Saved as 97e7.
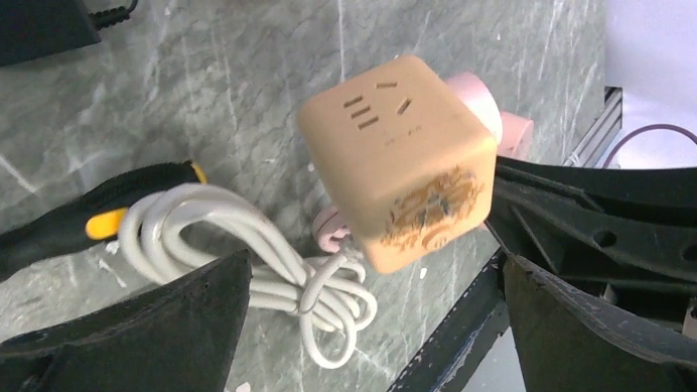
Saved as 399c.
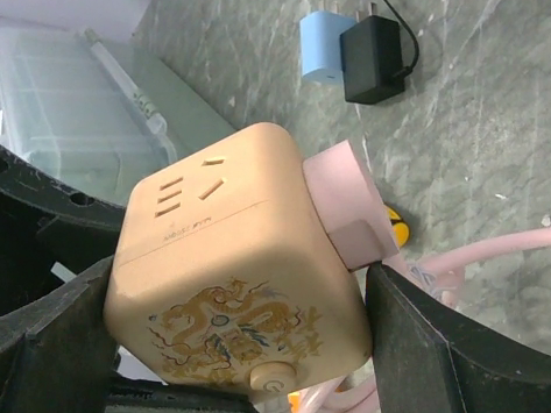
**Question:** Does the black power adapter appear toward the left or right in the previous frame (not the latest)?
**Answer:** left

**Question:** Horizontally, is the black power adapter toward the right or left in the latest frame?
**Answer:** right

